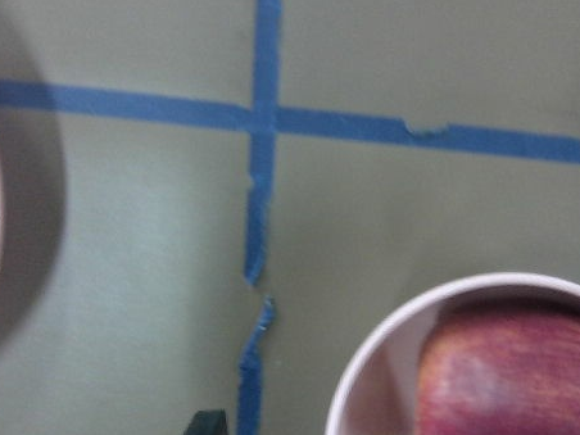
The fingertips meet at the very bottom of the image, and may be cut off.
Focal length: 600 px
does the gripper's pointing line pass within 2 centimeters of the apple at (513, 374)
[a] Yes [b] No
[b] No
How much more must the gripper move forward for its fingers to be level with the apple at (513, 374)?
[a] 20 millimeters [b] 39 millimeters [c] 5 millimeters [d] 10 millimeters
[a] 20 millimeters
